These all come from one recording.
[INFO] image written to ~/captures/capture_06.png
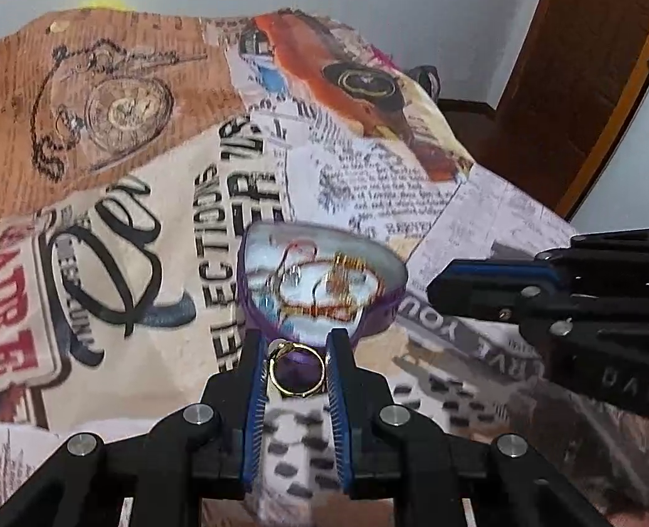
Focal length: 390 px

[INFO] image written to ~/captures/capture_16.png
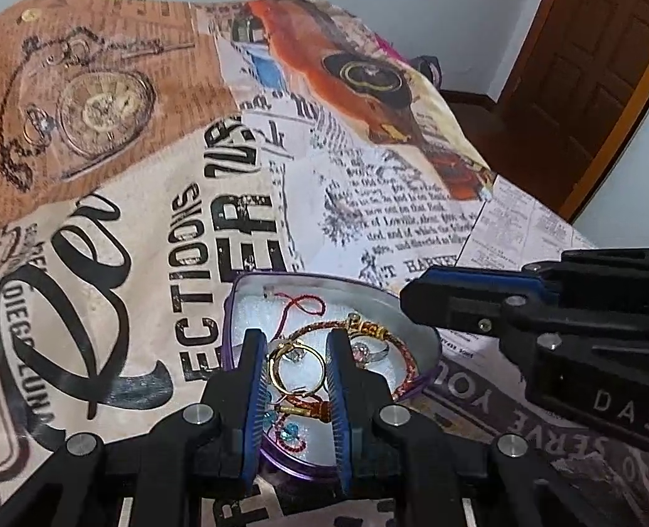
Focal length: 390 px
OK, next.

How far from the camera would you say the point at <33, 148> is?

roughly 327 millimetres

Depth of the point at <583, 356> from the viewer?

roughly 77 millimetres

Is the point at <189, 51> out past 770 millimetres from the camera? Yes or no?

no

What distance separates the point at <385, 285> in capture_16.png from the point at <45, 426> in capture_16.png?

roughly 207 millimetres

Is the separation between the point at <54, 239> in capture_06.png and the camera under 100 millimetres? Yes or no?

no

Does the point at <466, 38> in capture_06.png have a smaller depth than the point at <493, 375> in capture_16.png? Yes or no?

no

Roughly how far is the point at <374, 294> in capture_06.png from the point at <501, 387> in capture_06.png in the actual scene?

roughly 98 millimetres

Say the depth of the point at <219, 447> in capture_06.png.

roughly 72 millimetres

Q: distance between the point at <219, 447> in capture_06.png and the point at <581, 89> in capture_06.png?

roughly 2115 millimetres

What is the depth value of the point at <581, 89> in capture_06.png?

roughly 1465 millimetres

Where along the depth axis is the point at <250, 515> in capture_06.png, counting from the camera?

roughly 126 millimetres

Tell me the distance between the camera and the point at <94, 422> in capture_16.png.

roughly 147 millimetres

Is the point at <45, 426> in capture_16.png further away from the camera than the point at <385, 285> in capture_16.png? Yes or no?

no

